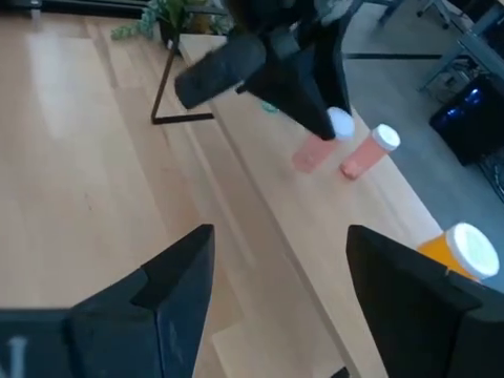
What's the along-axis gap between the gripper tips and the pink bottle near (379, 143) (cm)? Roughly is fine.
21
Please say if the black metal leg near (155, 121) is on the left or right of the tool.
left
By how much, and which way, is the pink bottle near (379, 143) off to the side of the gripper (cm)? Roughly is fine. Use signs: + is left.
-12
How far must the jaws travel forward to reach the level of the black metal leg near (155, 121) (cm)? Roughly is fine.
39
